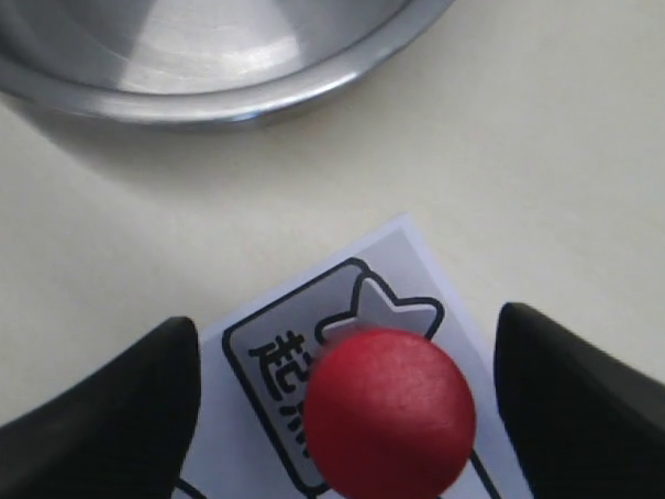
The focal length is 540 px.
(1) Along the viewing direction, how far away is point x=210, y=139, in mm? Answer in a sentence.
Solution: The photo places point x=210, y=139 at a depth of 170 millimetres.
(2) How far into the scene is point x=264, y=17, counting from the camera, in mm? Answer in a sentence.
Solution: The distance from the camera to point x=264, y=17 is 175 millimetres.
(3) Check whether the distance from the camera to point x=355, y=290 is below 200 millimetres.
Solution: yep
